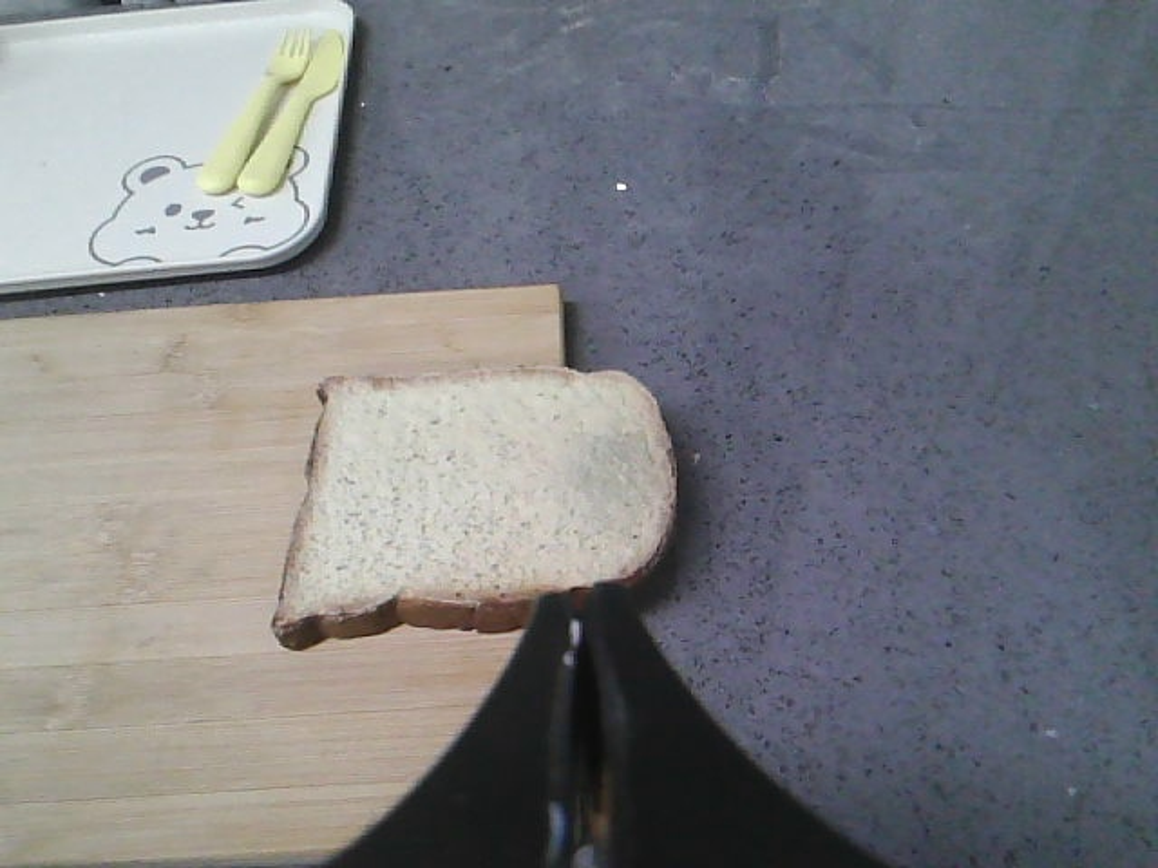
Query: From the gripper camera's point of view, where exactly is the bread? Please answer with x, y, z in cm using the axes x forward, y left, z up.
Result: 32.7, 3.5, -2.9
